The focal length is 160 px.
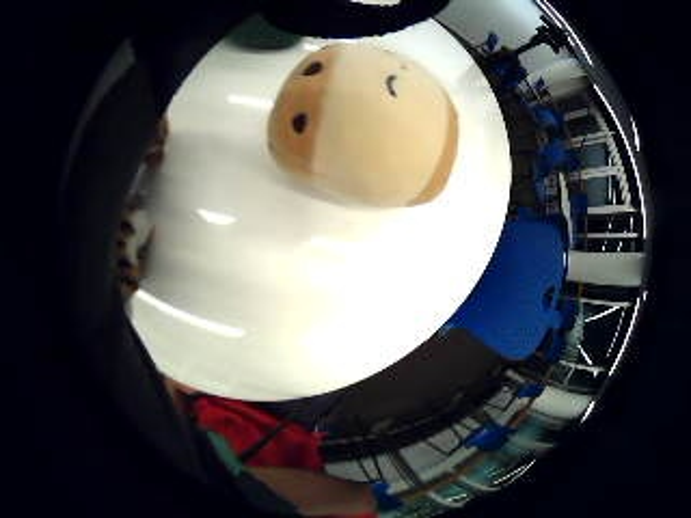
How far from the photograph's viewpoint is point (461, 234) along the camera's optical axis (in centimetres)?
18.4

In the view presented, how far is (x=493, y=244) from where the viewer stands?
0.715ft

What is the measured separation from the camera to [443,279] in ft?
0.574

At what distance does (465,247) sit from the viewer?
0.188 metres

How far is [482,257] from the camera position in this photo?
0.206 metres

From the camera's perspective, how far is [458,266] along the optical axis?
184 mm

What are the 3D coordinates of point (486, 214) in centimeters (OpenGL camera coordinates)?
(21.6, 5.5, -20.6)

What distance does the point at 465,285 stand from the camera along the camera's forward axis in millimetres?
193

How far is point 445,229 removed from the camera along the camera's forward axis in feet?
0.573

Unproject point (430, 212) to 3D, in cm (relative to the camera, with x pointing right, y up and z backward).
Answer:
(8.9, 4.1, -16.8)

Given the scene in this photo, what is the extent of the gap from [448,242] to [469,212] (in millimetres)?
67

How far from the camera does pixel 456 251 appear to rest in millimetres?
182

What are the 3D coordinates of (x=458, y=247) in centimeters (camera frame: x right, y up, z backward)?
(13.7, 0.3, -18.3)
